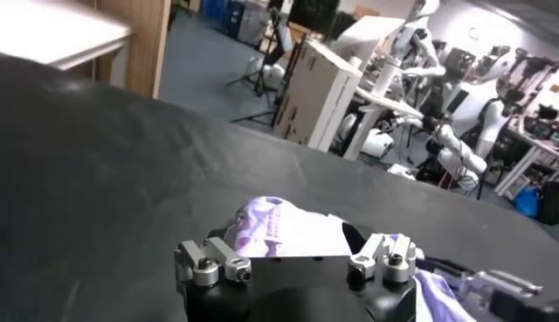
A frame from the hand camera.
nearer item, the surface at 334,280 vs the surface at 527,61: the surface at 334,280
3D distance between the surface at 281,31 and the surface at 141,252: 362.6cm
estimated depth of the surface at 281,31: 348.1cm
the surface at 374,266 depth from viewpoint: 16.2cm
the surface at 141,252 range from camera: 26.8cm
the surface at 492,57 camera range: 172.2cm
